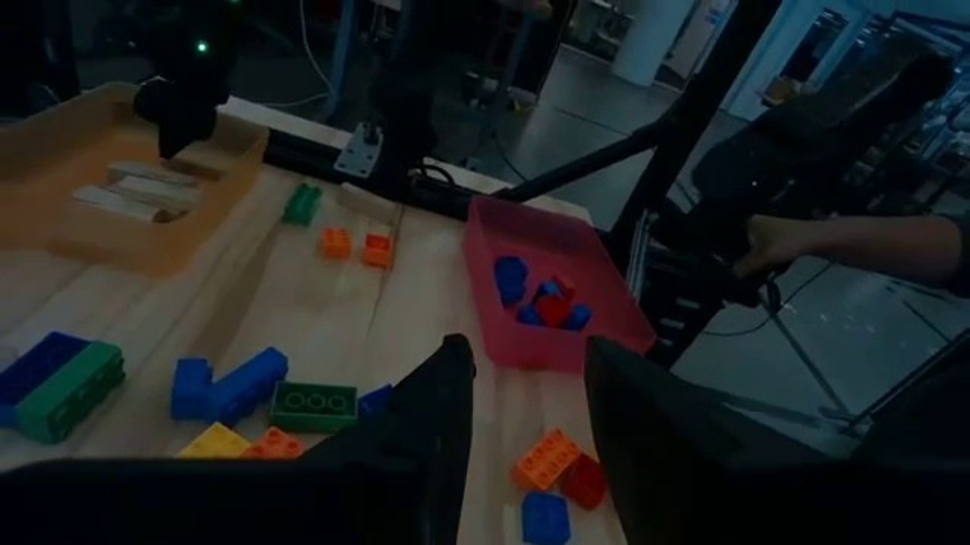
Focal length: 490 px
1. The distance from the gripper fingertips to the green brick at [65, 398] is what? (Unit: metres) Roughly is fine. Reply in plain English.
From the fingertips, the distance to the green brick at [65, 398] comes to 0.35 m.
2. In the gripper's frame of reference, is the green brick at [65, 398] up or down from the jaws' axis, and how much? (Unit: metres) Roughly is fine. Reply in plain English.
In the tool frame, the vertical correction needed to align with the green brick at [65, 398] is 0.13 m down.
